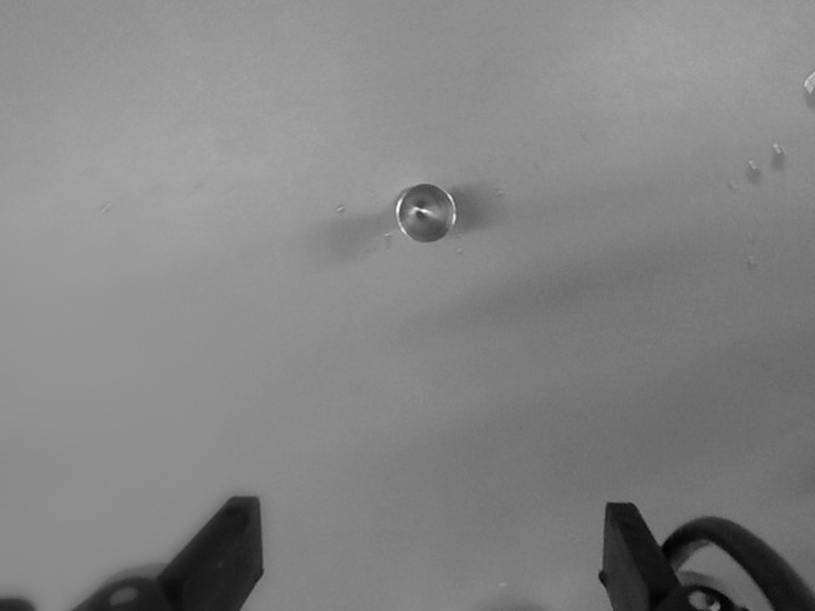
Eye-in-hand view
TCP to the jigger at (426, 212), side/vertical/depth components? Left: 3.0 cm / up: 11.8 cm / forward: 37.9 cm
